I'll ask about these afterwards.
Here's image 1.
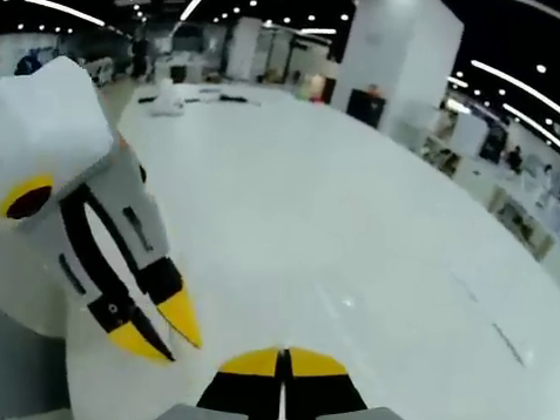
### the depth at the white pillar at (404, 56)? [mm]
1775 millimetres

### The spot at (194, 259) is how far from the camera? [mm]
286 millimetres

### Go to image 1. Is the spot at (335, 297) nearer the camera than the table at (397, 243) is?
yes

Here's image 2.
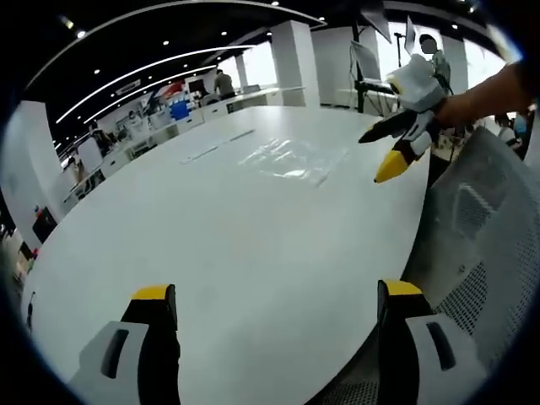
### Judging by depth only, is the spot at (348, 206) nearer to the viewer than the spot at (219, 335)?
no

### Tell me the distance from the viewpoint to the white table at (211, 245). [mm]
229 millimetres

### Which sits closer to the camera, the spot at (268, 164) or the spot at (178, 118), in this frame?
the spot at (268, 164)

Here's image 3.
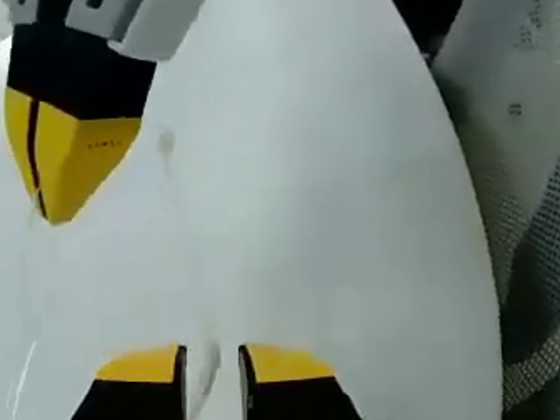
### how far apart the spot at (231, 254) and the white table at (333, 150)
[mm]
95 millimetres

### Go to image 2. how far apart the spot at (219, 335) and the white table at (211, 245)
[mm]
124 millimetres

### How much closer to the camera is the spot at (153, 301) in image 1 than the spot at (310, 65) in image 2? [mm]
3185 millimetres

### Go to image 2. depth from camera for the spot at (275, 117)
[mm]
771 millimetres

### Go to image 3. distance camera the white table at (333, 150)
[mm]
232 millimetres

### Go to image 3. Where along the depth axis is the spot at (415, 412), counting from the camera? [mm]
145 millimetres

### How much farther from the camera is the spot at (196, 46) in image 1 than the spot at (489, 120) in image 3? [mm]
3672 millimetres

